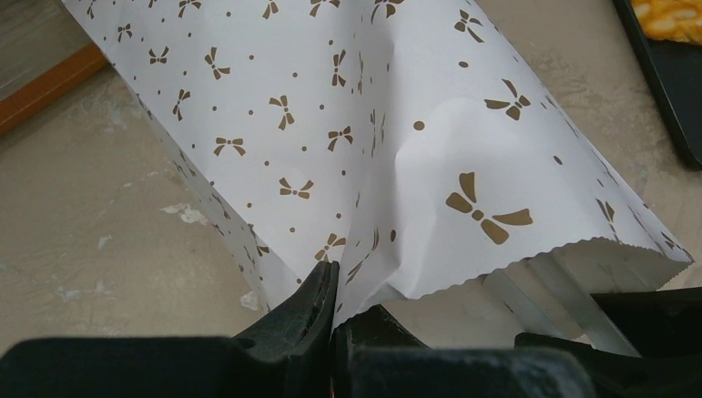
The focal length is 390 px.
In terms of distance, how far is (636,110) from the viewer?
0.44 metres

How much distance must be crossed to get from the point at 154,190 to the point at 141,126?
6.1 cm

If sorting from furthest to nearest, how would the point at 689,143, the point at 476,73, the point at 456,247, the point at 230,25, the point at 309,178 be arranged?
the point at 689,143
the point at 230,25
the point at 309,178
the point at 476,73
the point at 456,247

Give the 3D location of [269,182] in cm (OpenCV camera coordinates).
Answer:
(-4.1, -0.8, 20.0)

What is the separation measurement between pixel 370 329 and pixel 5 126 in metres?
0.38

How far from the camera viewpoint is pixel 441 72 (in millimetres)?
129

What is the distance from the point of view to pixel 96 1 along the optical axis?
28.8cm

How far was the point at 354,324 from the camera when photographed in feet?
0.28

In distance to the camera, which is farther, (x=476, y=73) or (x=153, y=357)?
(x=476, y=73)

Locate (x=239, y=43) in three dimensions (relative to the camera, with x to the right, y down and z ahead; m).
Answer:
(-0.061, -0.085, 0.215)

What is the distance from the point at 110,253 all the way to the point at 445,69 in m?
0.32

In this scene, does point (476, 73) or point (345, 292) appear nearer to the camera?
point (345, 292)

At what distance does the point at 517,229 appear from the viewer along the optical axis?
100 mm

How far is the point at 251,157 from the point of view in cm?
20.5

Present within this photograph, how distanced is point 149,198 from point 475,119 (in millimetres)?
313

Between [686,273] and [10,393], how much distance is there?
1.809 feet

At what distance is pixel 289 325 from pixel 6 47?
42.1 cm

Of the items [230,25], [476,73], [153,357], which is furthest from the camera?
[230,25]

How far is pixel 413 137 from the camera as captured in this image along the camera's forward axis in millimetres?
118

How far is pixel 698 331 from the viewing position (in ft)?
0.47

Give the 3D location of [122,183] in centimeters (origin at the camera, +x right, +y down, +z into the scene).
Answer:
(-20.0, -1.3, 34.4)

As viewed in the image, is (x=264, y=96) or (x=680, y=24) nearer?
(x=264, y=96)

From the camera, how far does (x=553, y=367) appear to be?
0.03 meters
